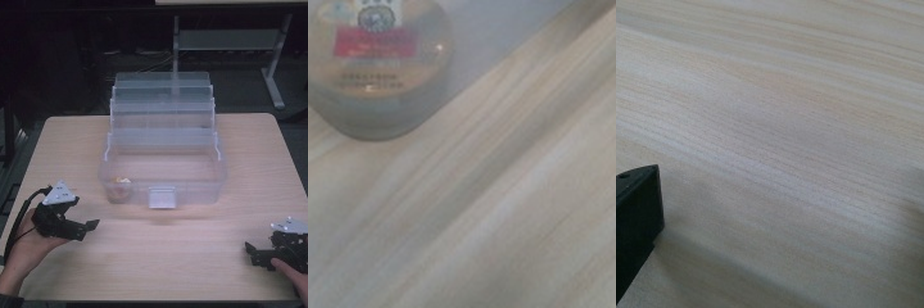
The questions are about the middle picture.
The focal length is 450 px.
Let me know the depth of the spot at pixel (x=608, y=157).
21.1 cm
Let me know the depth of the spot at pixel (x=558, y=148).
21.1 cm
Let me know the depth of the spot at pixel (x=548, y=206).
19.6 cm
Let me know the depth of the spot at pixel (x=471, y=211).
19.4 cm
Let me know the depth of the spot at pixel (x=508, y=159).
20.7 cm
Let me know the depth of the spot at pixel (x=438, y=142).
21.0 cm
